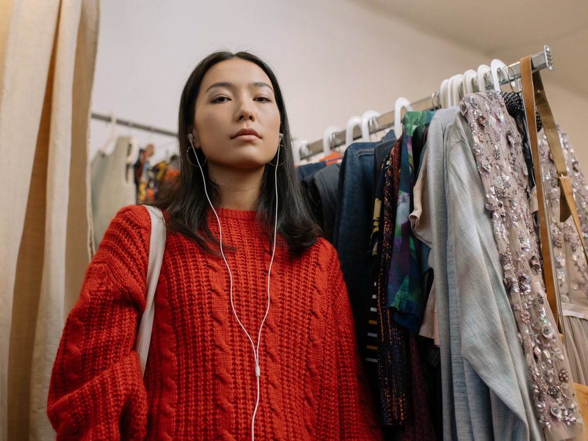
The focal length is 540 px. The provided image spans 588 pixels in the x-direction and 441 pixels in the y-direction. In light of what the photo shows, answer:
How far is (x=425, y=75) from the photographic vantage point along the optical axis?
127 inches

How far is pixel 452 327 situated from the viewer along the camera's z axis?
3.37ft

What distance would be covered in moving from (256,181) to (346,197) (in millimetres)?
252

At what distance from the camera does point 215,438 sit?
920mm

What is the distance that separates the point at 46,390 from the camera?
3.79ft

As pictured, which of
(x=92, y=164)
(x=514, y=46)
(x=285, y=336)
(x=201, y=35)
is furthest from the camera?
(x=514, y=46)

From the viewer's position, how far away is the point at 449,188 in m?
1.10

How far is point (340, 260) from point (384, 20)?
2.20 m

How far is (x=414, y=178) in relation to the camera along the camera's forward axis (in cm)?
122

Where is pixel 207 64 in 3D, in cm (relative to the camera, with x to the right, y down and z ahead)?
(-20, -36, 125)

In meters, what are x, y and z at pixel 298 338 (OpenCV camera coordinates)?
(0.01, 0.24, 1.08)

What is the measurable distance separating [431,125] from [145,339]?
0.75m

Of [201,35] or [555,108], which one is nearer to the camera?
[201,35]

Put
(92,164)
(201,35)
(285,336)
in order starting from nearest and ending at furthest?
(285,336)
(92,164)
(201,35)

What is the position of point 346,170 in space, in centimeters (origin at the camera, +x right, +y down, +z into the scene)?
(13, -13, 140)

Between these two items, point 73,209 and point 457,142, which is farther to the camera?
point 73,209

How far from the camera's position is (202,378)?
3.17ft

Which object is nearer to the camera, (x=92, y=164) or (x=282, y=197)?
(x=282, y=197)

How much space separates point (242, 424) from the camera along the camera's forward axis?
0.93 metres

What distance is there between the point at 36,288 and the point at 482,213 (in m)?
1.01

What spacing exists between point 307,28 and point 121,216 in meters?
2.00

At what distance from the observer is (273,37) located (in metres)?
2.64

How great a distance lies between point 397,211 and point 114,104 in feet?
4.86
